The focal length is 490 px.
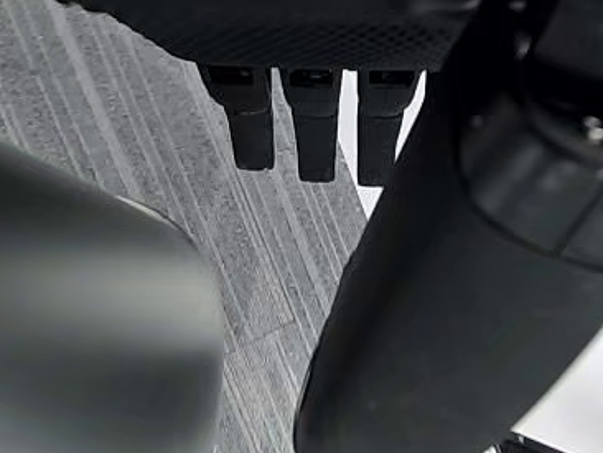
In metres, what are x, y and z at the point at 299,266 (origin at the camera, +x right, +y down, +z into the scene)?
(-0.001, 0.051, 0.635)

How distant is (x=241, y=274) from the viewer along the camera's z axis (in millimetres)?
611

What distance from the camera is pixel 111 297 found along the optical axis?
11.1 cm

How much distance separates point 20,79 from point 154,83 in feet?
0.430

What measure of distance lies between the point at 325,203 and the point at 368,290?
1.952 feet

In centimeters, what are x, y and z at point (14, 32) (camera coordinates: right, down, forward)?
(-30.0, -20.5, 55.2)

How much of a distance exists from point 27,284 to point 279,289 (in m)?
0.535

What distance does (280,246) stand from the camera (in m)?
0.628

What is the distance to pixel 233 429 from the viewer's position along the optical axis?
0.595 m

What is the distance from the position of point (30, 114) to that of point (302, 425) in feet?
1.867

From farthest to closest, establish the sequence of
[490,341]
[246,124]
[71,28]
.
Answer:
[71,28] > [246,124] > [490,341]

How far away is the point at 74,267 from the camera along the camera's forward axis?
0.105 metres

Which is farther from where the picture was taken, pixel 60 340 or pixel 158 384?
pixel 158 384

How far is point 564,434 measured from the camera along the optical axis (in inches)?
18.64

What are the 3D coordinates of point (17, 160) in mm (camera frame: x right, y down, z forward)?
(-60, -14, 112)

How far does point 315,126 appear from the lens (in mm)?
151

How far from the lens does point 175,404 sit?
0.121 m

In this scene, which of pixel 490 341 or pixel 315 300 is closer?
pixel 490 341

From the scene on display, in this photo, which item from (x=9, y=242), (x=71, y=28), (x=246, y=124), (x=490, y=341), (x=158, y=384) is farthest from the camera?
(x=71, y=28)

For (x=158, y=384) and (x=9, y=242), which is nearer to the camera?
(x=9, y=242)

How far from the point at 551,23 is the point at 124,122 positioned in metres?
0.589

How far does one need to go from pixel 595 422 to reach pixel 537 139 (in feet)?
1.620

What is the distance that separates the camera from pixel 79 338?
0.100 m
